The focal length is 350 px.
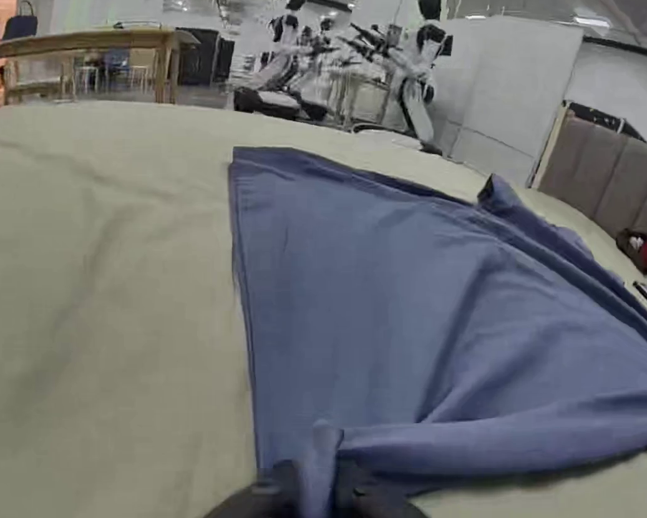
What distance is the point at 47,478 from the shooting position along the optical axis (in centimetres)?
7.8

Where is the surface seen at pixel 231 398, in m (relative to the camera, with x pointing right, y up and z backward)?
(-0.038, -0.056, -0.133)

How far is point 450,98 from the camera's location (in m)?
3.341

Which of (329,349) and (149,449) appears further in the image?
(329,349)

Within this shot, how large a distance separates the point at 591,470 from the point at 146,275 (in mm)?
272

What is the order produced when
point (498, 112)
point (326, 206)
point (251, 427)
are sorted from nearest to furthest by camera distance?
point (251, 427) → point (326, 206) → point (498, 112)

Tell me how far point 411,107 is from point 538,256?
8.024ft

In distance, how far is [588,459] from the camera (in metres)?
0.131

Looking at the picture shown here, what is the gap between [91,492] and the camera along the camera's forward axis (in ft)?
0.266

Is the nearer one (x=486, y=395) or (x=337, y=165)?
(x=486, y=395)

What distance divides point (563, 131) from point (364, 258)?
4.439ft

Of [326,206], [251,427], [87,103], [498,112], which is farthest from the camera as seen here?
[498,112]

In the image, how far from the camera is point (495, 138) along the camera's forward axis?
9.359ft

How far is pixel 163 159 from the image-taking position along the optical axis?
404 mm

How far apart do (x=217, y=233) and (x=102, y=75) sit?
656.8cm

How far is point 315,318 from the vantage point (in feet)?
0.599

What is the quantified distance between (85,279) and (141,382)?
0.085m

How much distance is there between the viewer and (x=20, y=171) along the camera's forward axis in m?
0.302

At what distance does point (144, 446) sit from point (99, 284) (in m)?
0.106

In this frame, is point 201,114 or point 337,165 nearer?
point 337,165

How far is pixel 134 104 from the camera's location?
87.7 centimetres

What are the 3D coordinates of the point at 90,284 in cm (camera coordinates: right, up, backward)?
(-13.0, -1.0, -17.0)

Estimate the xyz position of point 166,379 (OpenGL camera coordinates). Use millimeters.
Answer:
(-65, -49, -132)
